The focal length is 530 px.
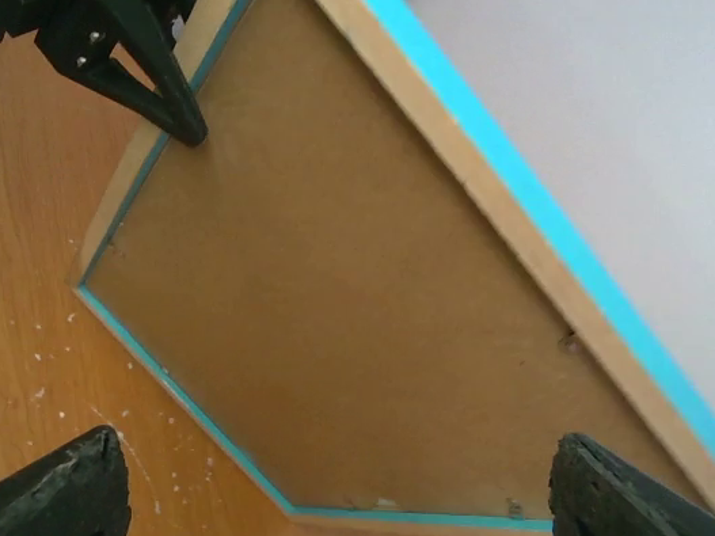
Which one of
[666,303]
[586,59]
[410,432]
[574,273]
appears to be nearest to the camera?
[574,273]

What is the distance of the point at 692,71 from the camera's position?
0.62 meters

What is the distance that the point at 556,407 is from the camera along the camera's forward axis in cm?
25.4

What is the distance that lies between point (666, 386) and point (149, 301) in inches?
14.13

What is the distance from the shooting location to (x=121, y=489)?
92 mm

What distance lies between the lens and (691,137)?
2.024ft

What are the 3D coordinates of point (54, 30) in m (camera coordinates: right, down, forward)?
(-0.135, -0.106, 0.230)

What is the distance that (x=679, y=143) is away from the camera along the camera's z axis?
62.4 cm

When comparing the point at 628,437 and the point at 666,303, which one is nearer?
the point at 628,437

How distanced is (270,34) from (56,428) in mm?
395

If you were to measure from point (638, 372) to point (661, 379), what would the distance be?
0.01m

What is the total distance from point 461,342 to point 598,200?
508 millimetres

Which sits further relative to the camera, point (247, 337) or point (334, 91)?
point (247, 337)

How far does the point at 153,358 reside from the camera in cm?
49.4

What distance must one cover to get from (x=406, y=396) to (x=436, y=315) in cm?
7.9

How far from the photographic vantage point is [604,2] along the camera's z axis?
0.69 meters

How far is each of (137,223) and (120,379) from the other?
21.3 centimetres

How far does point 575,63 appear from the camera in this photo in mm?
712

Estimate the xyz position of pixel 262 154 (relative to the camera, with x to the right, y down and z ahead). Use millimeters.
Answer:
(-46, -55, 254)

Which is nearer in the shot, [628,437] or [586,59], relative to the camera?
[628,437]

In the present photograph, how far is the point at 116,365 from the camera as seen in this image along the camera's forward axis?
50.4 cm

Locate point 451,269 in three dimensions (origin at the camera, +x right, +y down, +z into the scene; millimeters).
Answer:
(41, 1, 236)

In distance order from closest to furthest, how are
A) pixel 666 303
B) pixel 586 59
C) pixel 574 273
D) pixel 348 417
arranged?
pixel 574 273
pixel 348 417
pixel 666 303
pixel 586 59
